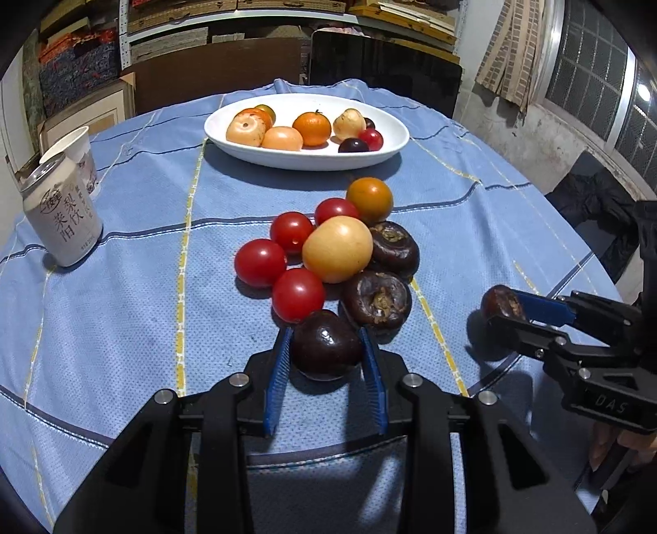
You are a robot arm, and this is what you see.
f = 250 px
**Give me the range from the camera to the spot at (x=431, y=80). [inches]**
Its depth is about 43.2 inches.

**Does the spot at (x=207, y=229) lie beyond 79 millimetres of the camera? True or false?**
true

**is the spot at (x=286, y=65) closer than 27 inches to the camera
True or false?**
false

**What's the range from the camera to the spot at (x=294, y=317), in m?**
Close to 0.129 metres.

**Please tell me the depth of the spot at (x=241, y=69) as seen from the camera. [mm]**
I'd estimate 866 millimetres.

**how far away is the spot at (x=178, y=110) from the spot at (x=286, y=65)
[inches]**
Roughly 34.5 inches.

